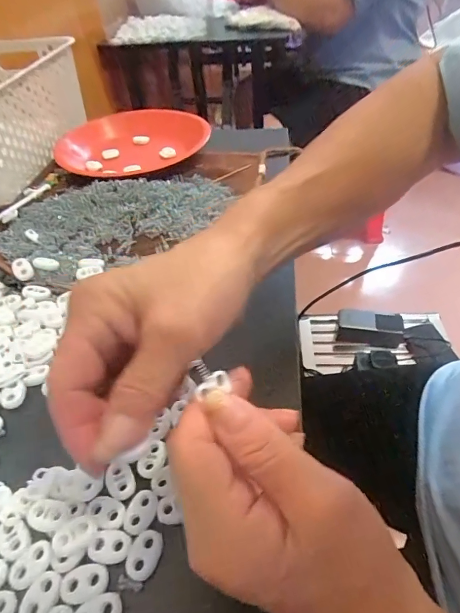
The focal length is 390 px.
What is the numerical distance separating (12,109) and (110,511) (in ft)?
2.389

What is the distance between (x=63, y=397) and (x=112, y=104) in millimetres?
1350

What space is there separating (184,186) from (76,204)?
0.405ft

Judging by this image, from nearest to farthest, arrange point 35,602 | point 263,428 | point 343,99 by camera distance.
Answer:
1. point 263,428
2. point 35,602
3. point 343,99

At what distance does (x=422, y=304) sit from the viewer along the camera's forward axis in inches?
34.21

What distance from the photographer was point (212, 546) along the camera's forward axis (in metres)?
0.139

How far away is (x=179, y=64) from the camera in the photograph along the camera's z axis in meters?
1.156

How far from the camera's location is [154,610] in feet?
0.607

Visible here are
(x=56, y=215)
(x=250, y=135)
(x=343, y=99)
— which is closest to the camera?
(x=56, y=215)

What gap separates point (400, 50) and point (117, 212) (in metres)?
1.201

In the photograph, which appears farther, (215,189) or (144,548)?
(215,189)

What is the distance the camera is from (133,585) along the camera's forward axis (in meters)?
0.189

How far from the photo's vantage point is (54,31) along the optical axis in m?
1.359

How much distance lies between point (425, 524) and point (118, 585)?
0.250 meters

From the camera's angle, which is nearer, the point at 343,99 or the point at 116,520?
the point at 116,520

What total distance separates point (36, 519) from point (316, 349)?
685 millimetres

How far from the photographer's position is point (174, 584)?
19.2 centimetres

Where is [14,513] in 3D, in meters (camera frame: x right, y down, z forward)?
(-0.119, 0.115, 0.214)

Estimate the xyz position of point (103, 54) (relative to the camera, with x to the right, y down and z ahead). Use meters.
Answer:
(-0.360, -0.714, 1.093)

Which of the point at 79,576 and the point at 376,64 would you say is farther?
the point at 376,64

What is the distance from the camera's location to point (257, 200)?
21.7 cm

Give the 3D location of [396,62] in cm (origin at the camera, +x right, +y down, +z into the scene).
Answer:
(51.7, -75.7, 119.7)

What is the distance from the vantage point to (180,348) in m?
0.170
